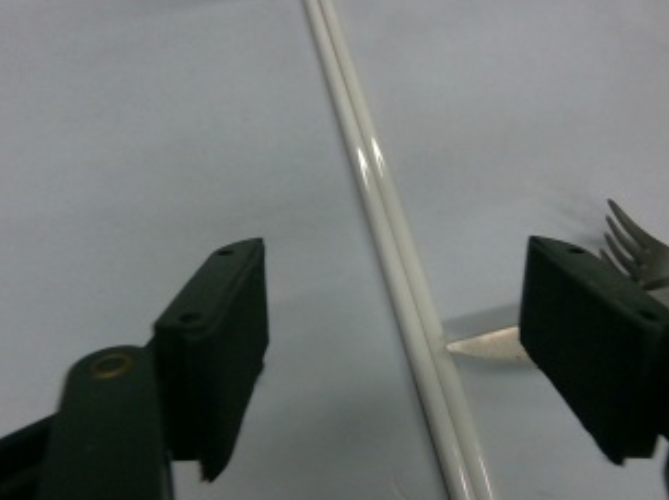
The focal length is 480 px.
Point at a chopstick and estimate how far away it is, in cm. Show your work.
Position in the image: (460, 453)
Edges: (377, 245), (410, 235)
Apparent size = √((410 - 377)² + (245 - 235)²) = 34 px
Actual size ≈ 1.1 cm
Depth = focal length · actual size / apparent size = 480 · 1.1 / 34 = 15.5 cm
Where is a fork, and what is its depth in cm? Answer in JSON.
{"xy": [652, 263], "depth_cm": 16.3}
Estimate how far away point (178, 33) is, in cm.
14.8
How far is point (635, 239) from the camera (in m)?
0.16
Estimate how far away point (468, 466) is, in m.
0.14
